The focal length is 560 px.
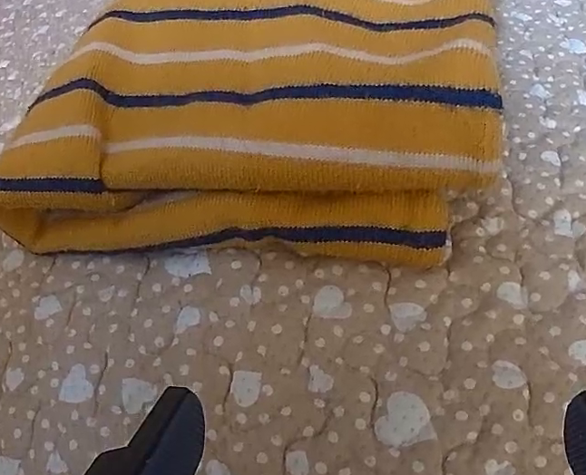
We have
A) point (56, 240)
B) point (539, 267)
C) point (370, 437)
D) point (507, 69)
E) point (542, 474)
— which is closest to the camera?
point (542, 474)

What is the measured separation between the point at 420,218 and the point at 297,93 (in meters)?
0.059

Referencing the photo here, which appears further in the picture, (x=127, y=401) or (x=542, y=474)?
(x=127, y=401)

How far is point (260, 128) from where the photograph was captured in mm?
184

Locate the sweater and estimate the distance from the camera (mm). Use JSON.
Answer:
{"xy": [276, 91], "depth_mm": 188}

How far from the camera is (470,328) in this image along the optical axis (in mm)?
172

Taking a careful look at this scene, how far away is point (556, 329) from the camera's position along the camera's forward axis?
162 mm

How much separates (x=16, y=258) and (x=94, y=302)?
0.056 meters

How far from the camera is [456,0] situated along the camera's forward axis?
7.49 inches

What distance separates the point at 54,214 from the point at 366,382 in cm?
14.4

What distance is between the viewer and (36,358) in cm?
19.1

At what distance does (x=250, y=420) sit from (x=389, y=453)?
0.044 meters

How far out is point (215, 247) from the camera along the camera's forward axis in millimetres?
210

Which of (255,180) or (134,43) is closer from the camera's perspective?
(255,180)

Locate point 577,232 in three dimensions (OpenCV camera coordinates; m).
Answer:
(0.106, -0.002, 0.189)

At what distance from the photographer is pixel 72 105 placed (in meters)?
0.207

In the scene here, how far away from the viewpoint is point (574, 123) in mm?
233

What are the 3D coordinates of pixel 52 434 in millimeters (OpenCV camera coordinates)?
(-85, 67, 172)
